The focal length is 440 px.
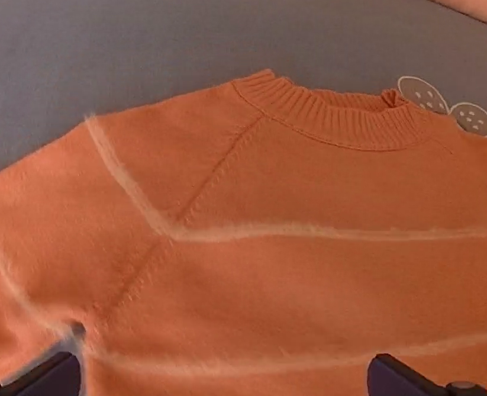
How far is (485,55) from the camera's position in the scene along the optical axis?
0.625m

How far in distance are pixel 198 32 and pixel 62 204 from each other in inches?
10.19

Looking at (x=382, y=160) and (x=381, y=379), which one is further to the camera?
(x=382, y=160)

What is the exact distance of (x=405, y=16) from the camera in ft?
2.017

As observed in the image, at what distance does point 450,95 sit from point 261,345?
1.353ft

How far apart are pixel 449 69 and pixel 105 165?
477 millimetres

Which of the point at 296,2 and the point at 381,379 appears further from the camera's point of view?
the point at 296,2

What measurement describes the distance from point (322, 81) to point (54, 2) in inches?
12.03

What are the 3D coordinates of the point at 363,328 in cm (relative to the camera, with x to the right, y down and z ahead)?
(7.8, 8.3, 27.2)

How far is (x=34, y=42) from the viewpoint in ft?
1.262

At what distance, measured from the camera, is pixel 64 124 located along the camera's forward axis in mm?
328

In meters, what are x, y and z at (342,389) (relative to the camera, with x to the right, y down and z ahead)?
(0.060, 0.113, 0.244)

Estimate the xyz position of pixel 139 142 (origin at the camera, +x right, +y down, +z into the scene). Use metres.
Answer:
(-0.074, -0.041, 0.314)

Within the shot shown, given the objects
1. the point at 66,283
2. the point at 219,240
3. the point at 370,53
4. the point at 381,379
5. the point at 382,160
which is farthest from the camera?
the point at 370,53

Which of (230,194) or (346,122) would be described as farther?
(346,122)

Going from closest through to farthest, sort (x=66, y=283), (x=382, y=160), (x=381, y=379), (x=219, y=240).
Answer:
(x=381, y=379)
(x=66, y=283)
(x=219, y=240)
(x=382, y=160)

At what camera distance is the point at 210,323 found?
248 mm

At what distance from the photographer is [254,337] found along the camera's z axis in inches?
9.88

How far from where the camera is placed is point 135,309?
0.788 feet

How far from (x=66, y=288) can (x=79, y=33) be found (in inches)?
11.14

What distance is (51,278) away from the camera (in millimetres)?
236

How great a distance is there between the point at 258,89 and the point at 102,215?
0.593 ft

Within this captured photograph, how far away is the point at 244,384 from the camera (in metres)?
0.232
